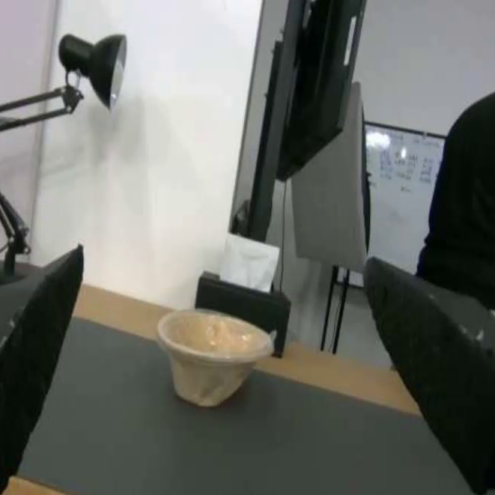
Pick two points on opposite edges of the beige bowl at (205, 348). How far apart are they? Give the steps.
Real size ≈ 13.1 cm
Endpoints: (169, 313), (242, 383)
Size in the image = sqrt((242 - 169)^2 + (383 - 313)^2) = 101 px
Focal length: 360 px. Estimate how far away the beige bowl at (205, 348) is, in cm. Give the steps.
Distance from the camera = focal length * real size / size in the image = 360 * 13.1 / 101 = 46.7 cm
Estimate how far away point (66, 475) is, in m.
0.310
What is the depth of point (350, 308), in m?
2.930
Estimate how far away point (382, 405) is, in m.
0.629
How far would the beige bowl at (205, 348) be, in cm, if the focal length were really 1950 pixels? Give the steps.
Distance from the camera = focal length * real size / size in the image = 1950 * 13.1 / 101 = 252.9 cm
